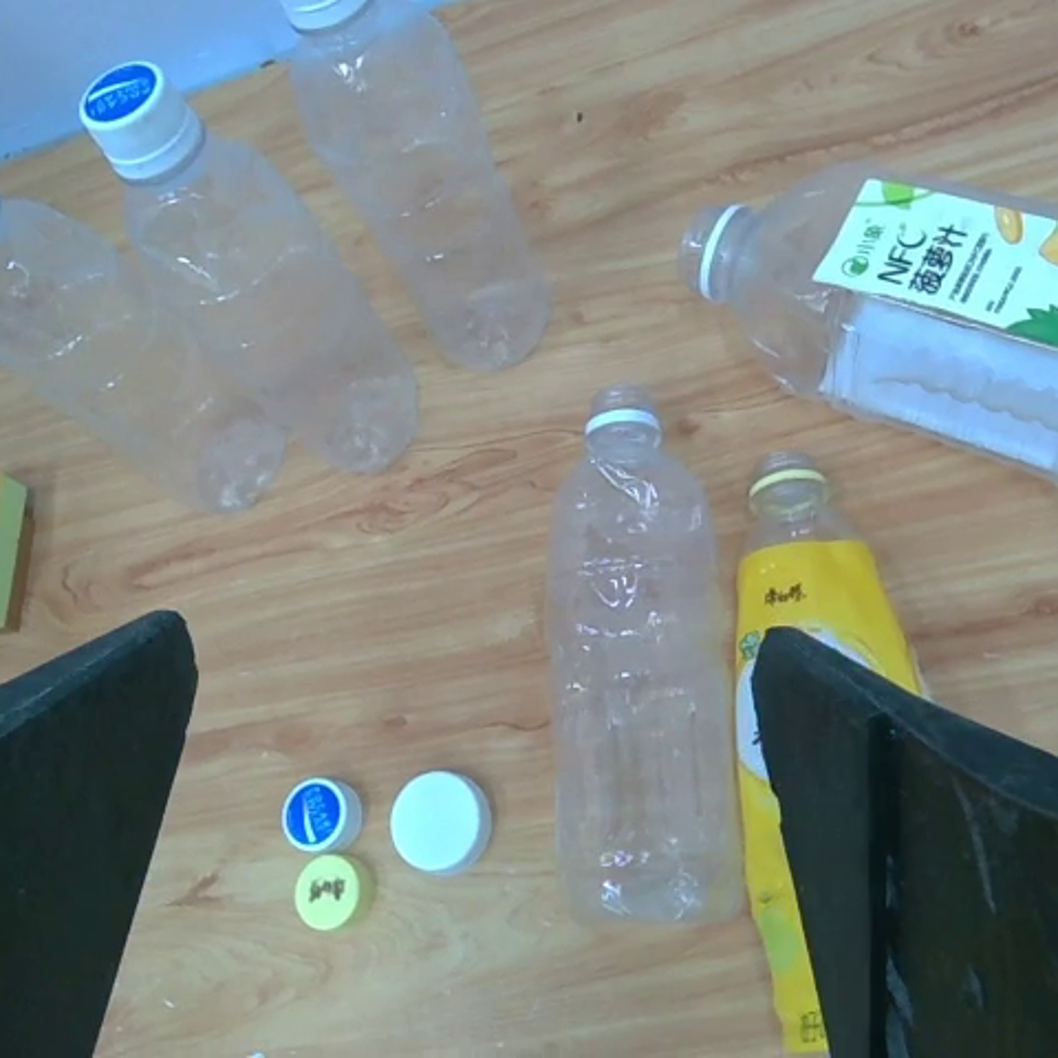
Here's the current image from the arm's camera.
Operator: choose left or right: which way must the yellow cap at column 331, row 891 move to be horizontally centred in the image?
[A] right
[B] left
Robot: A
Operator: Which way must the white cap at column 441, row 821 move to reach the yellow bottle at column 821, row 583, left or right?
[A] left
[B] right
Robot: B
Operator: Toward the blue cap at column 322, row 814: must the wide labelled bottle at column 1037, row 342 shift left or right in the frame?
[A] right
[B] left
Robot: B
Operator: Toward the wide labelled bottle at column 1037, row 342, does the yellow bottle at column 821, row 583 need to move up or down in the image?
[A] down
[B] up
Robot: B
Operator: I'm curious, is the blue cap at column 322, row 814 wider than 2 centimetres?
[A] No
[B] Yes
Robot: B
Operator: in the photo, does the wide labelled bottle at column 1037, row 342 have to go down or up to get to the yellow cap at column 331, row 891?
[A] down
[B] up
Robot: A
